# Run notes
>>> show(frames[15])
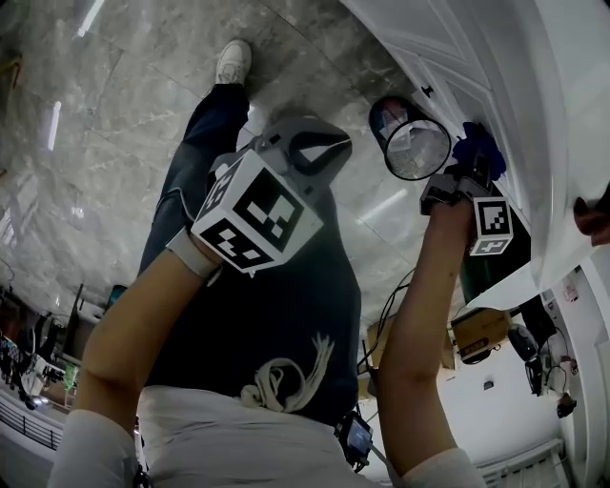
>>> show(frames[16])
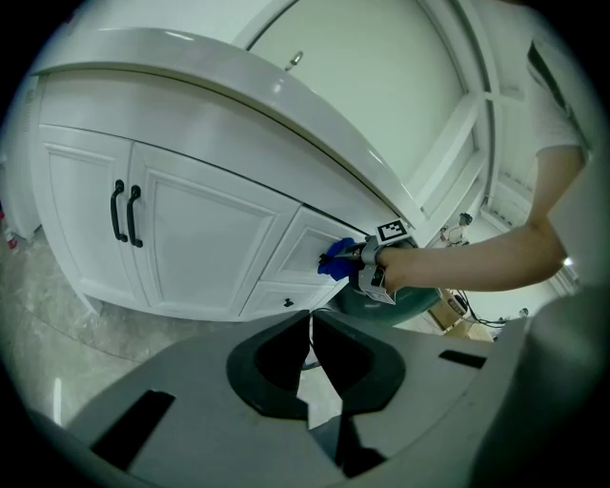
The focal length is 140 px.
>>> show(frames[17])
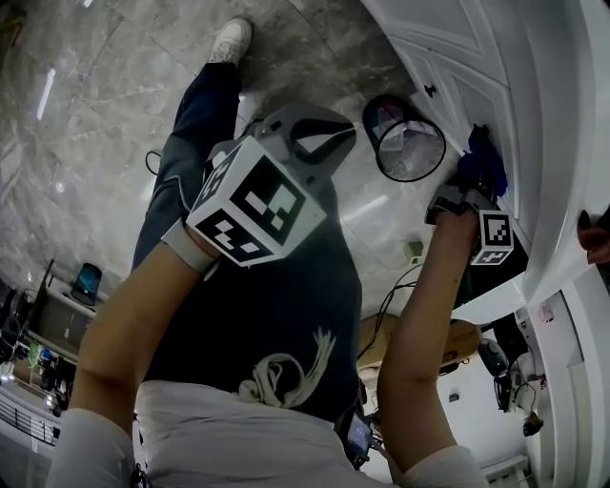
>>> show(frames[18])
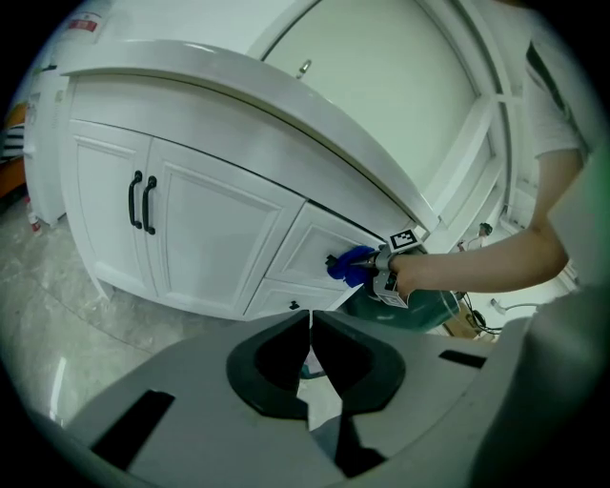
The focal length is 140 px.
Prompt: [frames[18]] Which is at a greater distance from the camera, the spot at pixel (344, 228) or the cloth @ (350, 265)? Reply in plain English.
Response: I think the cloth @ (350, 265).

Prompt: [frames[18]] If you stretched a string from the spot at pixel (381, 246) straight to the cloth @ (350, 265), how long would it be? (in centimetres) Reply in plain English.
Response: Around 9.5 cm.

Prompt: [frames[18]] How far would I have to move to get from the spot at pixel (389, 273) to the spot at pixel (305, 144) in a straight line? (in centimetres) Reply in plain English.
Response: Looks like 28.1 cm.

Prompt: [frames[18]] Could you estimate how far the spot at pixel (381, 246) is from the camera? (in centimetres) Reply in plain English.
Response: The depth is 31.0 cm.

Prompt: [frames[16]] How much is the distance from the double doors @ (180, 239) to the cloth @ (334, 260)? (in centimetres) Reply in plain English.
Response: About 32.3 cm apart.

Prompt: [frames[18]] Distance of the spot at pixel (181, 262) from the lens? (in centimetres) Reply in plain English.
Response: Roughly 25.6 cm.

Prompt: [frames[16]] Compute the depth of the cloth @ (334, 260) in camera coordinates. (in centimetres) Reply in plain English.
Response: About 34.3 cm.

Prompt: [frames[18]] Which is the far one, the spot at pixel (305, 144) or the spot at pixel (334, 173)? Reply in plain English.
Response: The spot at pixel (334, 173) sits farther back.

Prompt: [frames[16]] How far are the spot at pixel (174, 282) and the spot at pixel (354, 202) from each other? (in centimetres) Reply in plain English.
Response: I'd say 42.7 cm.

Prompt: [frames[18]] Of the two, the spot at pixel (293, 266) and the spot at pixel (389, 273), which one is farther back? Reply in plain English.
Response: The spot at pixel (293, 266), I'd say.

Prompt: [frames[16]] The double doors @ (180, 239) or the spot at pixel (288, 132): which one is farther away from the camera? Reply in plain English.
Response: The double doors @ (180, 239) is further away.

